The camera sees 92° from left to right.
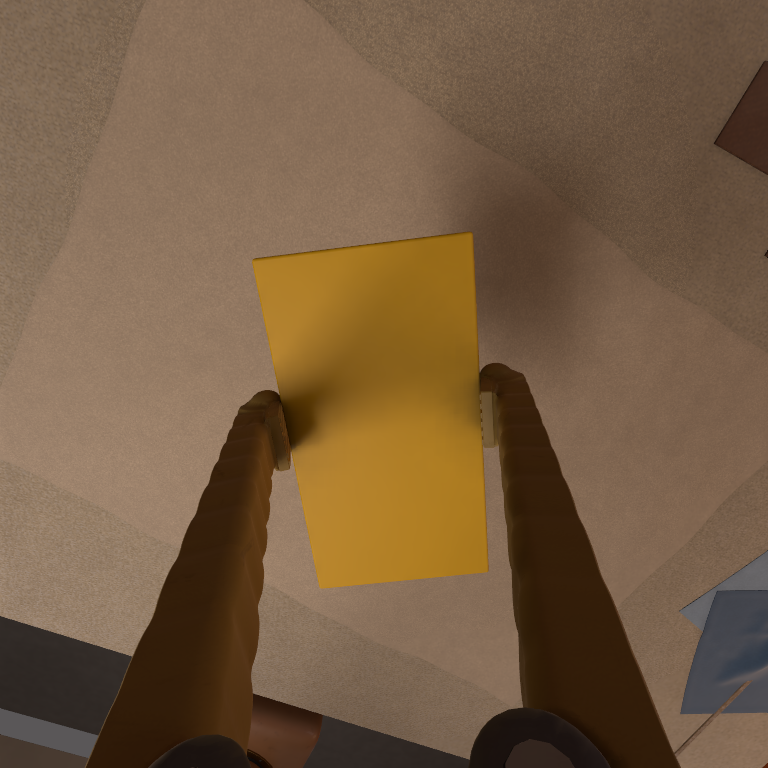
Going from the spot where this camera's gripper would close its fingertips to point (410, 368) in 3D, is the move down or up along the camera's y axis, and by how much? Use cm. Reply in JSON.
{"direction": "up", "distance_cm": 2.4}

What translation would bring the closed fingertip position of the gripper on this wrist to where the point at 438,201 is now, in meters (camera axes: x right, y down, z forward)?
(0.068, -0.240, 0.222)

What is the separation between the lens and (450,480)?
233 millimetres

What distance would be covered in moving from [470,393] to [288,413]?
0.355 ft

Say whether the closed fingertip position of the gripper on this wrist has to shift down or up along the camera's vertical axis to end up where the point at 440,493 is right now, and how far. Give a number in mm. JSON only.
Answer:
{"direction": "down", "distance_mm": 55}

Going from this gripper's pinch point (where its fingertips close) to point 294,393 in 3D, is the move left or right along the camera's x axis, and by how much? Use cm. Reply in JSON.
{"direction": "left", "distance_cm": 5.2}

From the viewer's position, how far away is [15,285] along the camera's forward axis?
0.482 metres

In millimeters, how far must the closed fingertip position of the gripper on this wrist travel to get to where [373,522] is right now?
76

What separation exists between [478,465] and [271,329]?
0.486ft

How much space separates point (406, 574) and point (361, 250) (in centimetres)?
21.1

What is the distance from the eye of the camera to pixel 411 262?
19.6 cm

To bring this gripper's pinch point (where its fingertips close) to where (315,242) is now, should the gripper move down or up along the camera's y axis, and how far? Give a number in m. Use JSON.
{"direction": "up", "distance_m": 0.195}

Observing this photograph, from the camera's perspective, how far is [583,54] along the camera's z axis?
41.4 centimetres

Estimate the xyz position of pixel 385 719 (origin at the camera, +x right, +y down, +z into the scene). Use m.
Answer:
(0.003, 0.648, 0.713)

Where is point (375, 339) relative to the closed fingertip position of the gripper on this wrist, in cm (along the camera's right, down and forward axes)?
(-0.4, -4.0, -2.6)

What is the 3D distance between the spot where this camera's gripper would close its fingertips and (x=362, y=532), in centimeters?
8.4

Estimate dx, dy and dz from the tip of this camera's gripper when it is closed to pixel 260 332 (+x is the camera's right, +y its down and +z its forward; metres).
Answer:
(-0.167, -0.085, 0.267)

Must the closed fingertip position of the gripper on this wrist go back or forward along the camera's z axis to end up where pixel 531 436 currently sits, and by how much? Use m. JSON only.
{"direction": "back", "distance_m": 0.094}

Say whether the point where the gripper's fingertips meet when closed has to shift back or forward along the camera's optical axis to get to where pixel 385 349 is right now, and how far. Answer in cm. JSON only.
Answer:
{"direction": "back", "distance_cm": 2.4}

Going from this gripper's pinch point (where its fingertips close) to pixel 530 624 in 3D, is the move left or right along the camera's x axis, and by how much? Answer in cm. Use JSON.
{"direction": "right", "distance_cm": 2.8}
